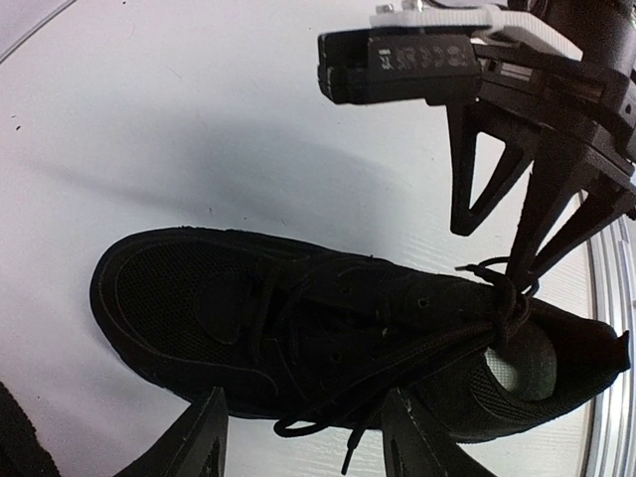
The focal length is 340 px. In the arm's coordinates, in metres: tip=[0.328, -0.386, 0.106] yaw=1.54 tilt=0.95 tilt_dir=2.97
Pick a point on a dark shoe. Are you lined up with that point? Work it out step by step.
Dark shoe: pixel (308, 330)
Going straight down, the gripper lands at: (293, 402)
Error right in the image ≈ 0.003 m
Error up in the image ≈ 0.028 m
Image right, in the arm's axes = (cos(yaw), sin(yaw)) = (cos(1.54), sin(1.54)) = (0.031, 1.000)
Image up, in the arm's axes = (-sin(yaw), cos(yaw)) = (-1.000, 0.031)
Move = error right · image right + error up · image up = 0.003 · (0.031, 1.000) + 0.028 · (-1.000, 0.031) = (-0.028, 0.004) m
New position = tip + move = (0.328, -0.386) + (-0.028, 0.004) = (0.300, -0.382) m
Distance to move = √((-0.028)² + 0.004²) = 0.028 m
Lined up (within 0.02 m)? 0.028 ≥ 0.02, so no
